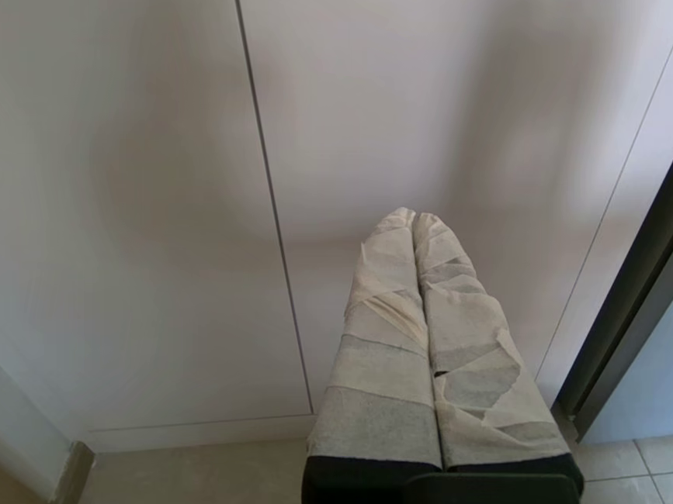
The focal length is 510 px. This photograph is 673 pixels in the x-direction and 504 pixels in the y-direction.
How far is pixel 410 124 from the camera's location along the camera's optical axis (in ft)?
1.90

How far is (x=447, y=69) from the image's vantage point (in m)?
0.53

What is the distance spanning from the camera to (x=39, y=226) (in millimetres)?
650

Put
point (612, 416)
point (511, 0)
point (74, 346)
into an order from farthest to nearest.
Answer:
point (612, 416) > point (74, 346) > point (511, 0)

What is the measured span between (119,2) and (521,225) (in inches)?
21.49

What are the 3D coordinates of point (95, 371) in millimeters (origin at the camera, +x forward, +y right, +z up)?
(870, -401, -201)

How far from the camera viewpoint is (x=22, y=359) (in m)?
0.83

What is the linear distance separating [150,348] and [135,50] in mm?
494

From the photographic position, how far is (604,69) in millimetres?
541

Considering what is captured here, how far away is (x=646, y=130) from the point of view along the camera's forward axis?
1.975ft

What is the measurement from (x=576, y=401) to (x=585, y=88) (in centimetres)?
73.3

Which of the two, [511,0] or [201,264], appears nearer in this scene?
[511,0]

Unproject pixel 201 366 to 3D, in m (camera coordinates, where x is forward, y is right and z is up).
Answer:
(0.885, -0.231, -0.197)

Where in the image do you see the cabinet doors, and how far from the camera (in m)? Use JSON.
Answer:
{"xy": [104, 167], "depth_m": 0.597}

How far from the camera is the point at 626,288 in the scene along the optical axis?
0.83 meters

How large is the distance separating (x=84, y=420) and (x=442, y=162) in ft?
2.68

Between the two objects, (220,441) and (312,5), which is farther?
(220,441)

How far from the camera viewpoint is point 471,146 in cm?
60.4
